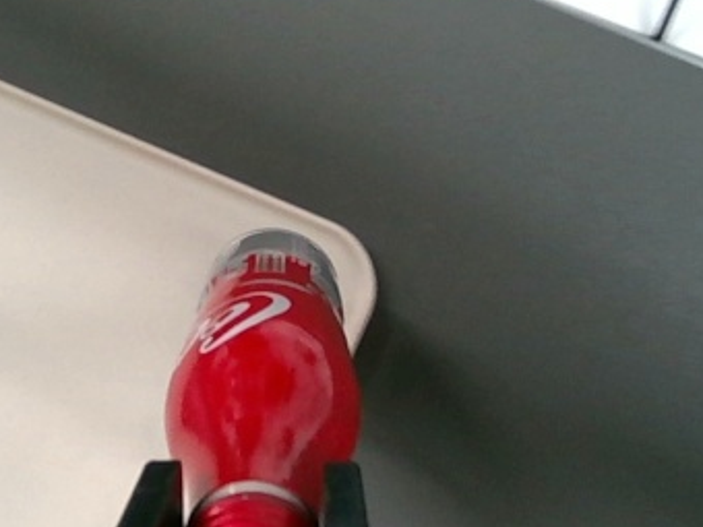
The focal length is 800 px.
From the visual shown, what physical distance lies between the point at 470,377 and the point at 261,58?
0.637 feet

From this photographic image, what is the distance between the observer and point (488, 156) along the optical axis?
0.402 m

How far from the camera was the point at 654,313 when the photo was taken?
0.389 meters

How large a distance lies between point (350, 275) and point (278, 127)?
8.6 centimetres

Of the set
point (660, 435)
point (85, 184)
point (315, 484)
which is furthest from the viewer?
point (85, 184)

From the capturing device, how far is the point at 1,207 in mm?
415

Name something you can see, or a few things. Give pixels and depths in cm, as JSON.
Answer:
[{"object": "bottle", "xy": [263, 395], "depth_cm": 16.7}]

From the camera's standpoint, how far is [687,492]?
38.0cm

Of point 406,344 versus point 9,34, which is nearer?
point 406,344

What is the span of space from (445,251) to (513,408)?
0.268 ft

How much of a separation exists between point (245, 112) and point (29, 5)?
140mm

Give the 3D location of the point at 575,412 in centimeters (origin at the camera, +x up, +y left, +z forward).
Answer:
(-7.0, -10.5, 38.6)

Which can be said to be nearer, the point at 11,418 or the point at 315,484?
the point at 315,484

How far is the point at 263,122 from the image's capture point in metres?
0.410

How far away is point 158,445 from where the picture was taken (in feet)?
1.301

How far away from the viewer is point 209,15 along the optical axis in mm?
418

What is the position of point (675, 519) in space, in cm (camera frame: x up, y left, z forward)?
(-11.7, -14.7, 37.9)

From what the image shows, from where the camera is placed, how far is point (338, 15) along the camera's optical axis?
0.414 meters
